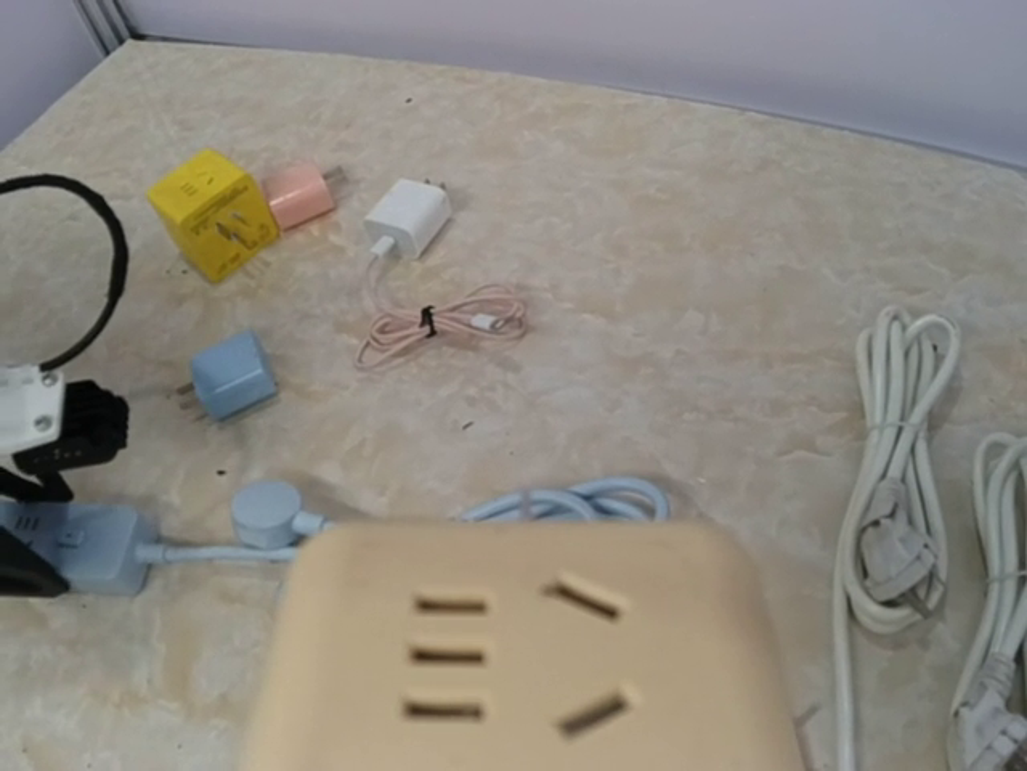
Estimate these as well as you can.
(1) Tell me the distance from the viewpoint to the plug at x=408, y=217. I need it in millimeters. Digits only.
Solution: 510
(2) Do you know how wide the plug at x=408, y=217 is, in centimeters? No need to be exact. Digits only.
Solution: 6
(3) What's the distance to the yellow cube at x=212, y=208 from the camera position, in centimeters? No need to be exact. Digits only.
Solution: 51
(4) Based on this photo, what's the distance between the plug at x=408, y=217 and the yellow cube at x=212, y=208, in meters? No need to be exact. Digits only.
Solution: 0.13
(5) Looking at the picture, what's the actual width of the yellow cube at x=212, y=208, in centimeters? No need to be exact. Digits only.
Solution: 7
